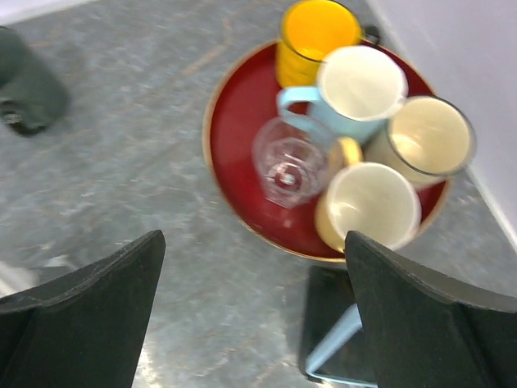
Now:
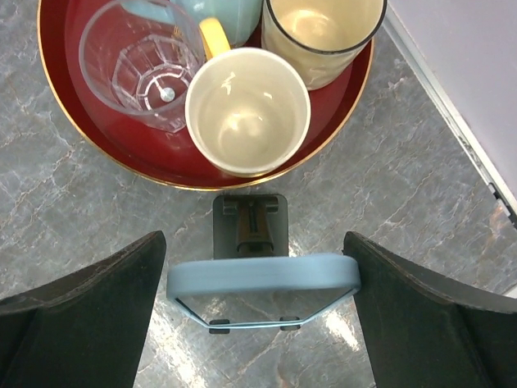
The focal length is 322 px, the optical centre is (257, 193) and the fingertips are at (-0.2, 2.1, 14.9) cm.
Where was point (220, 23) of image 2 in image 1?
[354, 141]
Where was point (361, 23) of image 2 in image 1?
[448, 157]
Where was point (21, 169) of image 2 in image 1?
[163, 214]
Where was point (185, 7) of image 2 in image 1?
[330, 127]
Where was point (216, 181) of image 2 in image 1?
[314, 252]
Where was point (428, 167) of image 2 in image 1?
[492, 274]
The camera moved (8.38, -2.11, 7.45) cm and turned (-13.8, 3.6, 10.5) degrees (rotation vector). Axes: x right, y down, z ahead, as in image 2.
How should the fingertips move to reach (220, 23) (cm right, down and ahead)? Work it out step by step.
In image 1: (354, 141)
Lens distortion: small
Without the rotation = (354, 141) rotated by (13.8, -3.6, -10.5) degrees = (320, 42)
Parallax in x = 320 - 220 = 100 px
Pixels from centre = 320 - 257 = 63 px
Depth = (focal length * move right - pixels from centre * move ahead) / parallax = (322 * 8.38 - 63 * 7.45) / 100 = (2698.36 - 469.35) / 100 = 2229.01 / 100 = 22.3 cm
Right of the camera = (x - centre x) * depth / focal length = (220 - 257) * 22.3 / 322 = -2.6 cm
Down from the camera = (y - centre y) * depth / focal length = (23 - 193) * 22.3 / 322 = -11.8 cm
Offset = (right, down, depth) - fingertips = (-2.6, -11.8, 22.3) - (-0.2, 2.1, 14.9) = (-2.4, -13.9, 7.4) cm
Between the fingers? no
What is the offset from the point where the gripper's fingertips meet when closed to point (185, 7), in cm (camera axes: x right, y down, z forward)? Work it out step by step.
In image 1: (330, 127)
Lens distortion: small
Without the rotation = (330, 127) rotated by (13.8, -3.6, -10.5) degrees = (293, 30)
Parallax in x = 293 - 185 = 108 px
Pixels from centre = 293 - 257 = 36 px
Depth = (focal length * move right - pixels from centre * move ahead) / parallax = (322 * 8.38 - 36 * 7.45) / 108 = (2698.36 - 268.2) / 108 = 2430.16 / 108 = 22.5 cm
Right of the camera = (x - centre x) * depth / focal length = (185 - 257) * 22.5 / 322 = -5.0 cm
Down from the camera = (y - centre y) * depth / focal length = (7 - 193) * 22.5 / 322 = -13.0 cm
Offset = (right, down, depth) - fingertips = (-5.0, -13.0, 22.5) - (-0.2, 2.1, 14.9) = (-4.8, -15.1, 7.6) cm
Between the fingers? no
